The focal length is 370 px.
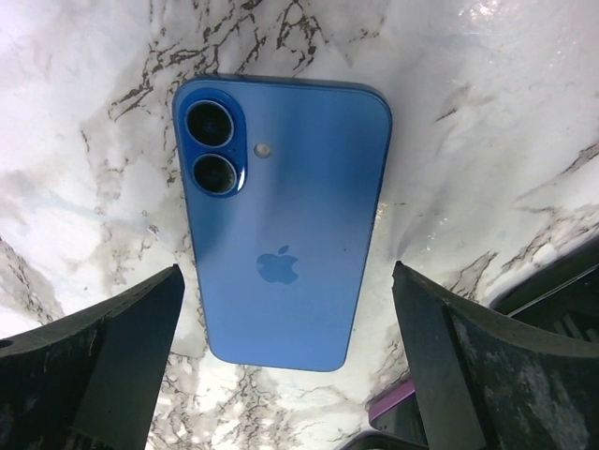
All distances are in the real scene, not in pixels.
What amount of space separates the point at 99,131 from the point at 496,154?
14.0cm

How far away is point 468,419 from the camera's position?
8.2 cm

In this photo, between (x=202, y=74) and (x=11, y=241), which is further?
(x=11, y=241)

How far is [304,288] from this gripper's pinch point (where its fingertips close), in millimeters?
15

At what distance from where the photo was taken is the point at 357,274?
0.156 metres

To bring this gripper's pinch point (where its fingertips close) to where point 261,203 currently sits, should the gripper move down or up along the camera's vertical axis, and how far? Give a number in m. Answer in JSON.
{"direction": "up", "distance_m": 0.028}

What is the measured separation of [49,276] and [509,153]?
0.209 metres

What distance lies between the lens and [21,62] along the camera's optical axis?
0.391ft

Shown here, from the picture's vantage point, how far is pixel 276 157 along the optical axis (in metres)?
0.126

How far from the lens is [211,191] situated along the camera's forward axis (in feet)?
0.440

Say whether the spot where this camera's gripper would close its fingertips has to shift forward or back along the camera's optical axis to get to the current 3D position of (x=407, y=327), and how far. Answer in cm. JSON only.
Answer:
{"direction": "back", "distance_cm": 2.1}

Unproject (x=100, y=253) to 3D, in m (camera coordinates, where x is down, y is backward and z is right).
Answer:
(0.012, -0.167, -0.092)

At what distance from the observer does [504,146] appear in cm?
12.3

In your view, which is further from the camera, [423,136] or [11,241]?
[11,241]

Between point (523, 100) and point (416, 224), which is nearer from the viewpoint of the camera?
point (523, 100)

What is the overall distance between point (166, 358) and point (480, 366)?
0.103 meters

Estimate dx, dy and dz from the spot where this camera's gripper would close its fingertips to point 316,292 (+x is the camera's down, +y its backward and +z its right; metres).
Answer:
(0.009, -0.013, 0.013)

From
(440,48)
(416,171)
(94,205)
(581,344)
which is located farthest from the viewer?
(94,205)

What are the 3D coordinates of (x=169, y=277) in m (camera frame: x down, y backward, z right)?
(0.018, -0.135, -0.049)

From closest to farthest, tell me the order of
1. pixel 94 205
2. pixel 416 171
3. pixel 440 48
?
pixel 440 48, pixel 416 171, pixel 94 205

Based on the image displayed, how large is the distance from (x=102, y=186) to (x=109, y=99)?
0.121ft

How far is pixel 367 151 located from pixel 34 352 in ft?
0.340

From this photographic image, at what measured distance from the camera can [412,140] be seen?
0.409 ft

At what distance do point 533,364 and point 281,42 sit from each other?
0.337ft

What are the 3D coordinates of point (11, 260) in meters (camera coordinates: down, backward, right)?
(0.016, -0.174, -0.139)

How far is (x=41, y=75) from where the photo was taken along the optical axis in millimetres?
121

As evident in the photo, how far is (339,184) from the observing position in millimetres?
131
